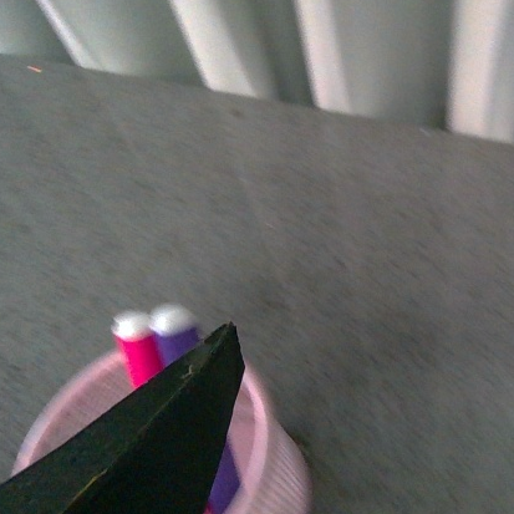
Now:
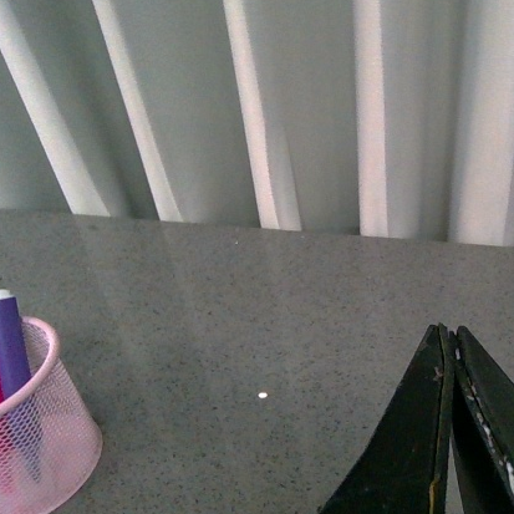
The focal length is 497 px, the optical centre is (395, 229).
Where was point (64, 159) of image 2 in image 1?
[199, 20]
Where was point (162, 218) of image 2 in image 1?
[322, 106]
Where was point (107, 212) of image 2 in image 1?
[251, 91]
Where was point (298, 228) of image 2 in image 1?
[510, 140]
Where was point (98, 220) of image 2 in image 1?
[242, 103]
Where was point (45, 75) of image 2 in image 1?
out of view
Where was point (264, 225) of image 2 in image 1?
[458, 130]
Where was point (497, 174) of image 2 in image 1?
out of view
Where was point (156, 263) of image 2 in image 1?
[325, 179]
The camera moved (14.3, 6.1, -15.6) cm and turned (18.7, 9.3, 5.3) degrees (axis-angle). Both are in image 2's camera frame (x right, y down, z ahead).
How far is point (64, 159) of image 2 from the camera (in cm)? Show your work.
Same point in image 1: (199, 20)
Lens distortion: small
Without the rotation = (199, 20) rotated by (-18.7, -9.3, -5.3) degrees = (106, 206)
Shift in y = 206 - 159 = 47 px
Pixels from centre = 206 - 229 = -23 px
Depth = (focal length * move down - pixels from centre * move ahead) / shift = (497 * 6.1 - (-23) * (-15.6)) / 47 = (3031.7 - 358.8) / 47 = 2672.9 / 47 = 56.9 cm
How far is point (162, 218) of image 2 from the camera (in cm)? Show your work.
Same point in image 1: (322, 106)
Lens distortion: small
Without the rotation = (322, 106) rotated by (-18.7, -9.3, -5.3) degrees = (235, 281)
Shift in x = 235 - 162 = 73 px
Pixels from centre = 235 - 395 = -160 px
Depth = (focal length * move right - pixels from centre * move ahead) / shift = (497 * 14.3 - (-160) * (-15.6)) / 73 = (7107.1 - 2496) / 73 = 4611.1 / 73 = 63.2 cm
